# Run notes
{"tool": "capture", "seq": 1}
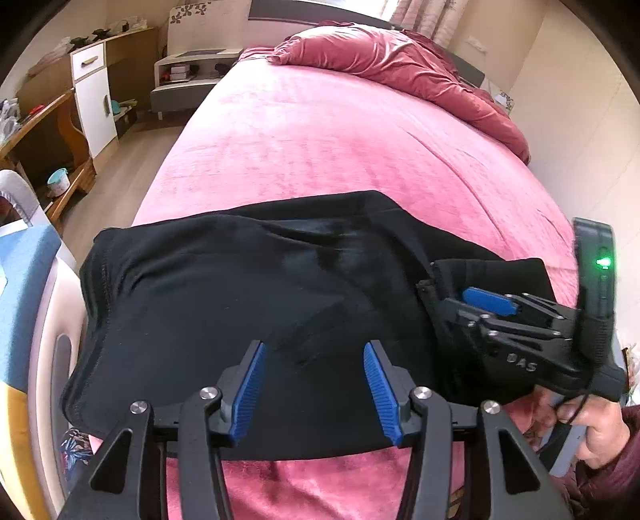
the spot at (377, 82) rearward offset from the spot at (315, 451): 63.6 cm.
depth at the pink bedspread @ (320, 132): 36.0 cm.
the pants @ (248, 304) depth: 17.6 cm.
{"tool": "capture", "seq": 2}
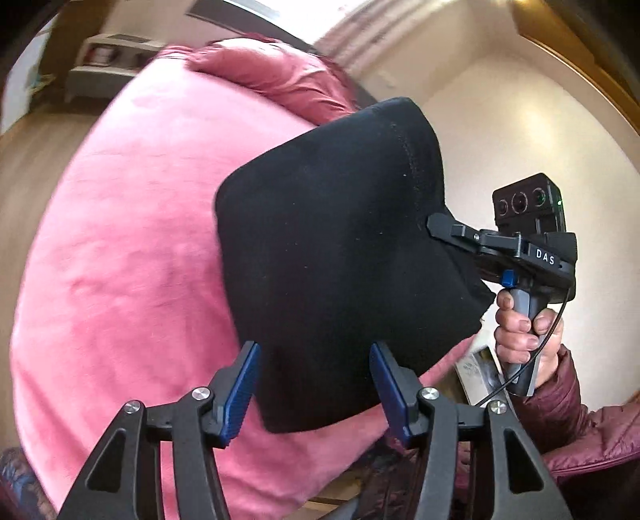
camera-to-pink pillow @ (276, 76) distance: 79.5 cm.
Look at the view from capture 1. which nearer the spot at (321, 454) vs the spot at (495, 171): The spot at (321, 454).
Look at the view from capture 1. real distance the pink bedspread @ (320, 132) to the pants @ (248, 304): 32.7 cm.
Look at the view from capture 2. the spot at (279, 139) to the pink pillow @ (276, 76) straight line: 55.2 cm.
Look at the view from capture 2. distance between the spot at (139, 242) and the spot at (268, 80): 101.3 cm.
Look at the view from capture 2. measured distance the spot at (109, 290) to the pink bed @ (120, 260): 3.2 cm.
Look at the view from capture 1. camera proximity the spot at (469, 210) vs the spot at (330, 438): The spot at (330, 438).
